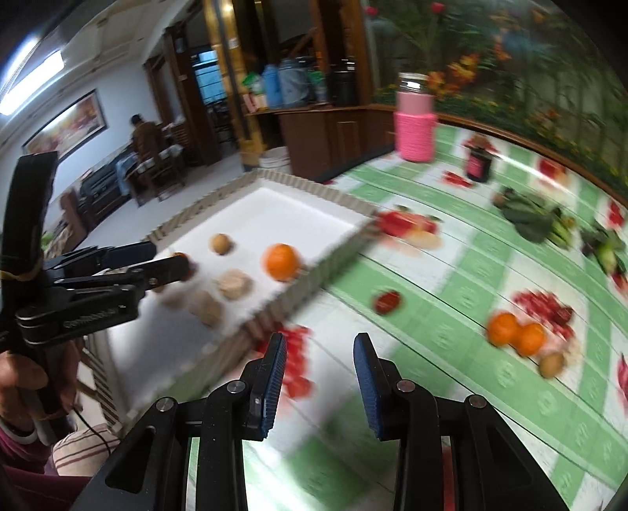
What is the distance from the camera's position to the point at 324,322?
0.208m

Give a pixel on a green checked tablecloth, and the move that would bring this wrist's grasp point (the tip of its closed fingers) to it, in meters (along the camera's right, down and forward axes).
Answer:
[451, 244], offset (0.157, -0.078, 0.121)

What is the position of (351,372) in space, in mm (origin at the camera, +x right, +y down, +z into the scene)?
(27, 70, 173)

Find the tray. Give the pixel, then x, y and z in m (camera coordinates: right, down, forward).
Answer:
(298,204), at (-0.025, -0.103, 0.323)

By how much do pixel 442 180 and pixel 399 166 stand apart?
9.2 centimetres

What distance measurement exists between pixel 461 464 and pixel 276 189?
37.3 centimetres

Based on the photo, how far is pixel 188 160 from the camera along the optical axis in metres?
3.194

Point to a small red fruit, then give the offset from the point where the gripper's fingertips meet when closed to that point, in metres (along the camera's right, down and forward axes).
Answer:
(387, 300), offset (0.059, -0.019, 0.070)

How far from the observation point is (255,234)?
29.0 centimetres

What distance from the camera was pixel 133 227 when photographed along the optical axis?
2.211 m

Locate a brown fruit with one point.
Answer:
[552,363]

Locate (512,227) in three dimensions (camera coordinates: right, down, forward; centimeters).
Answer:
(28.0, -7.4, 25.6)

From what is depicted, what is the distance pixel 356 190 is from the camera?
35.9cm

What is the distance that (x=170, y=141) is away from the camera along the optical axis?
2590mm

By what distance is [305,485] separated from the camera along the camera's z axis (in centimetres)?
12.0

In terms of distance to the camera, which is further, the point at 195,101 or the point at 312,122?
the point at 195,101

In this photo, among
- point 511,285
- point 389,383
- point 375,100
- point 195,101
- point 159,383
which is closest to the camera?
point 389,383

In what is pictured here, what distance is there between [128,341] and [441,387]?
307 mm

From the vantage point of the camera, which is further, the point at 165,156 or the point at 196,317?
the point at 165,156

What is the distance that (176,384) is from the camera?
13.7cm

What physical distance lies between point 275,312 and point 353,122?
1425 millimetres
